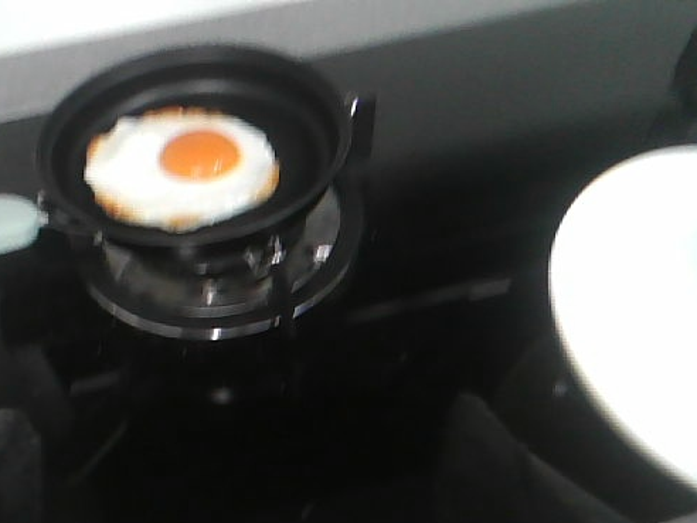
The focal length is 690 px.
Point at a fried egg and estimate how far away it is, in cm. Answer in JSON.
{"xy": [173, 169], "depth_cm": 36.2}
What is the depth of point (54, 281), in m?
0.42
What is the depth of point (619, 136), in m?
0.45
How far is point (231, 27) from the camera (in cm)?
60.4
